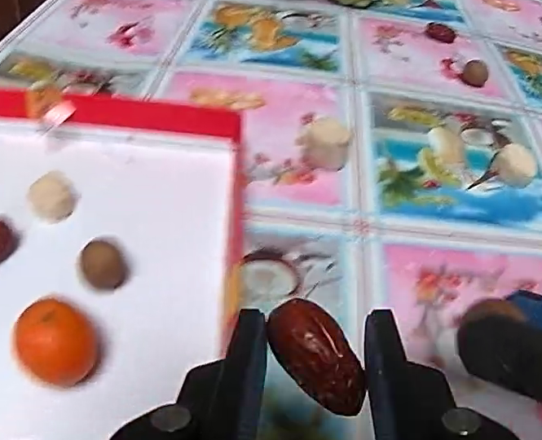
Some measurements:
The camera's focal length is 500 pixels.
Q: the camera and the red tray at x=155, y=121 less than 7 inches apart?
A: no
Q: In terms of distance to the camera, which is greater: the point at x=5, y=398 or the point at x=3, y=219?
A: point at x=3, y=219
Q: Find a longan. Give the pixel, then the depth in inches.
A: x=474, y=72, 14.6 inches
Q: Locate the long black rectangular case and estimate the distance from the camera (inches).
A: long black rectangular case not found
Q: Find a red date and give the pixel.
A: x=315, y=365
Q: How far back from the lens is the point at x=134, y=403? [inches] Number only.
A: 7.0
